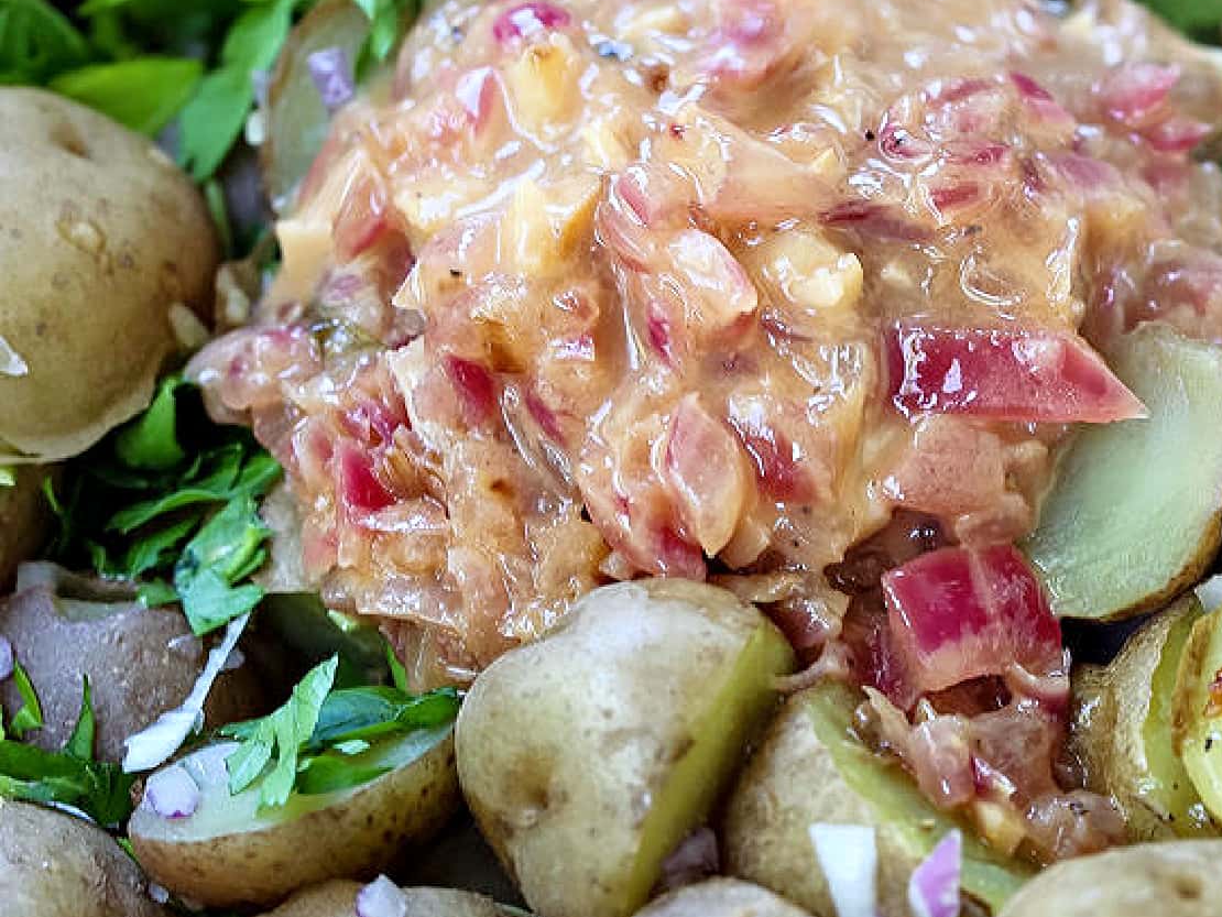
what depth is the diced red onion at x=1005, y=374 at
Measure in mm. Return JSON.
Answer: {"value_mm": 331}
